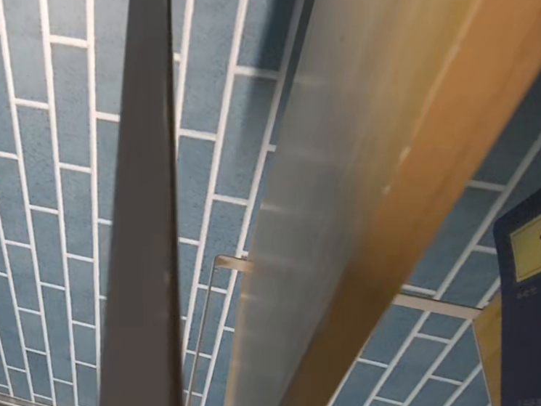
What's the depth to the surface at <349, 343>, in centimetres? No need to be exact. 13 cm.
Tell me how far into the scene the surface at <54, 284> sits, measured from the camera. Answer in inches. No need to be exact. 24 in.
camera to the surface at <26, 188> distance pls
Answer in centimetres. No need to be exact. 51 cm.
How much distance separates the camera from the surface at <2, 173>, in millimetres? 505 mm.
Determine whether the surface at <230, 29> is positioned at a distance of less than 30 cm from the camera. No.
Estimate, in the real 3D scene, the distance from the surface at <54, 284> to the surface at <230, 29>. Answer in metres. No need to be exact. 0.38 m.
